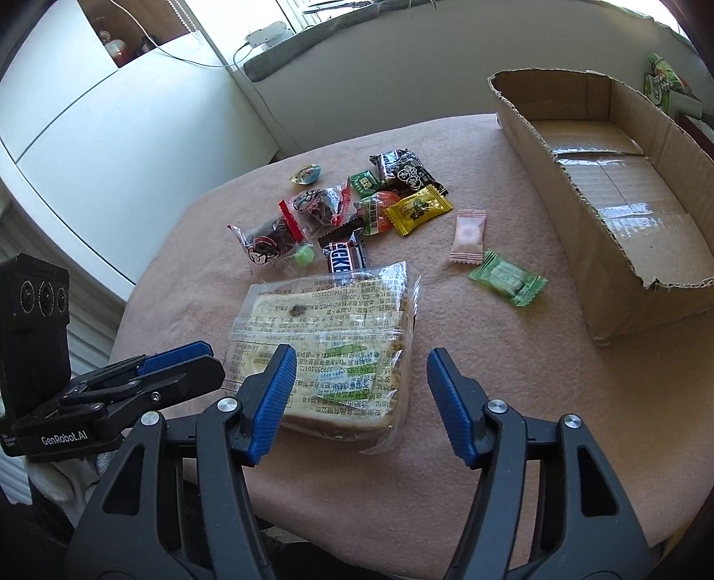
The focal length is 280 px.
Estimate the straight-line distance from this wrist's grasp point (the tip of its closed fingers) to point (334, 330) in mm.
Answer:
20

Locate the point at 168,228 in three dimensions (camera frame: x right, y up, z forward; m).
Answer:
(-0.414, 0.115, 0.488)

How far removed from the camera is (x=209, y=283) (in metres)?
0.284

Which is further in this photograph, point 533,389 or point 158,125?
point 158,125

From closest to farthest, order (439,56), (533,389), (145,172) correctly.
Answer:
(533,389) < (145,172) < (439,56)

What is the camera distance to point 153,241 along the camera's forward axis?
45.2 centimetres

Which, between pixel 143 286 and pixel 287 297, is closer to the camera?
pixel 287 297

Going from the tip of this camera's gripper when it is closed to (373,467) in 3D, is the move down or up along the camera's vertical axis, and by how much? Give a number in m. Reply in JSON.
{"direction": "down", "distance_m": 0.061}

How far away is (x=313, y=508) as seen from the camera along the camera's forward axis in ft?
0.379

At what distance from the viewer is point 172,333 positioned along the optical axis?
258 millimetres

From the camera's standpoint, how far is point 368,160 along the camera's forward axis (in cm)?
29.1

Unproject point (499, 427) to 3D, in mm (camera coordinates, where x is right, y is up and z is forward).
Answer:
(41, -43, 65)

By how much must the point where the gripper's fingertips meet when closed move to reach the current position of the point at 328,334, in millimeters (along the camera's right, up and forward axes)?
(-17, 9, 10)

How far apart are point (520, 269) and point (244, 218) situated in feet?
1.042

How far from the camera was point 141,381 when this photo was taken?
0.094 m

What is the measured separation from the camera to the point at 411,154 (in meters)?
0.217

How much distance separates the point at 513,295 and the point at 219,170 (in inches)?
28.27

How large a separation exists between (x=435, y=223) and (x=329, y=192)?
0.094m

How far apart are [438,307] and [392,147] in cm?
21.2

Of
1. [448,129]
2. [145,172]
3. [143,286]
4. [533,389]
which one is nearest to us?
[533,389]

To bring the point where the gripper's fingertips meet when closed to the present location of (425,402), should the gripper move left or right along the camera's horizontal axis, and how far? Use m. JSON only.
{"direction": "right", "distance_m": 0.033}

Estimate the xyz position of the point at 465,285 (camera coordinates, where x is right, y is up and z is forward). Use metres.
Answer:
(0.066, -0.003, 0.162)

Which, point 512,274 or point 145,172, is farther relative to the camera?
point 145,172

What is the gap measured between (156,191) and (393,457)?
0.628 metres

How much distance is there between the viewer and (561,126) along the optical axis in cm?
20.1

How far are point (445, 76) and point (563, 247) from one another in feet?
2.022

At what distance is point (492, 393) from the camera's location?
119mm
